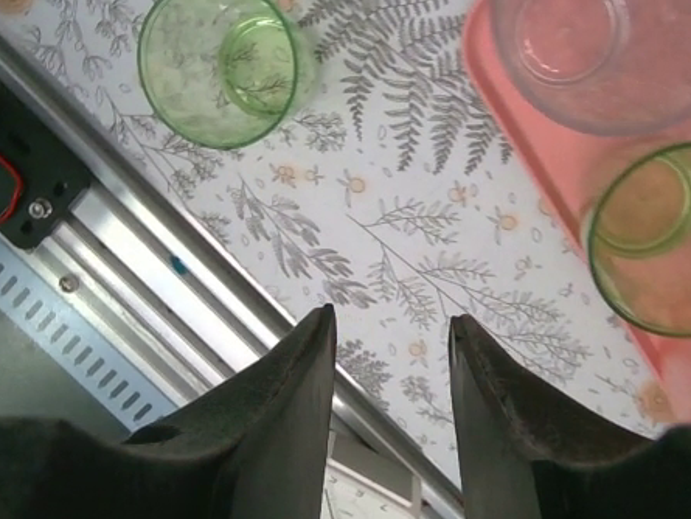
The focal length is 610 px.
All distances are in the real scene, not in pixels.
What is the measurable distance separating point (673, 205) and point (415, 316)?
0.158 m

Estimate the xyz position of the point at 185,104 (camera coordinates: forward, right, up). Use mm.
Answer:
(297, -76, 74)

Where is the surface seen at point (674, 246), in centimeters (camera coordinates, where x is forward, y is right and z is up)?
(31.7, 17.9, 0.7)

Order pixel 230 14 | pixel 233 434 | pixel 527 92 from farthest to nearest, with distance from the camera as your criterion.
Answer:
1. pixel 230 14
2. pixel 527 92
3. pixel 233 434

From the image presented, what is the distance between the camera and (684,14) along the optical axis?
19.9 centimetres

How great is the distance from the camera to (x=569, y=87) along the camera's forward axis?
28.5 centimetres

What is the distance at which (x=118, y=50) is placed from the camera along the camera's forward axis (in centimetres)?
35.9

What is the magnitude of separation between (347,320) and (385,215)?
0.071 meters

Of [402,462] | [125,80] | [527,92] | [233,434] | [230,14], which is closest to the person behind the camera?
[233,434]

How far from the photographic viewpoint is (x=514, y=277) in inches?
13.77

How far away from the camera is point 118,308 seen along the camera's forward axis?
408 millimetres

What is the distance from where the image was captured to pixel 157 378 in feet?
1.371

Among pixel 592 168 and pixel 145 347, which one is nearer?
pixel 592 168

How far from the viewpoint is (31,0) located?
36.1cm

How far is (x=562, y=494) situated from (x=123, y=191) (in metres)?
0.374

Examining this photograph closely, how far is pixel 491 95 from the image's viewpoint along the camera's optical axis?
1.033 ft

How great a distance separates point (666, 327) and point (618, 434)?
0.204 meters

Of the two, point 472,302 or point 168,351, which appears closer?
point 472,302

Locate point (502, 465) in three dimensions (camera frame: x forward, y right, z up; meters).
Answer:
(0.072, 0.019, -0.024)

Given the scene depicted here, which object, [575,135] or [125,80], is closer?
[575,135]

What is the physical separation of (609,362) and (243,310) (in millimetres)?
226

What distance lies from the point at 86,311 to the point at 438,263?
0.232 m

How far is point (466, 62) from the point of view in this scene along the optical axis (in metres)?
0.308
